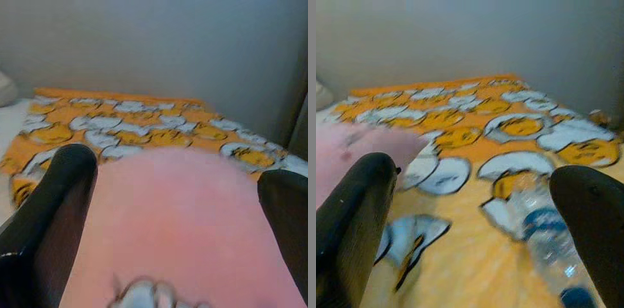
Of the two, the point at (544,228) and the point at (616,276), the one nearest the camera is the point at (616,276).
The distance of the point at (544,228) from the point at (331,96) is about 115.8 centimetres.
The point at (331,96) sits 114.4 centimetres from the camera.
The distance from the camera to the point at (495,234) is 34.8 centimetres.
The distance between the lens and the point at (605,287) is 7.8 centimetres.
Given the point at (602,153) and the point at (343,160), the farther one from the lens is the point at (602,153).
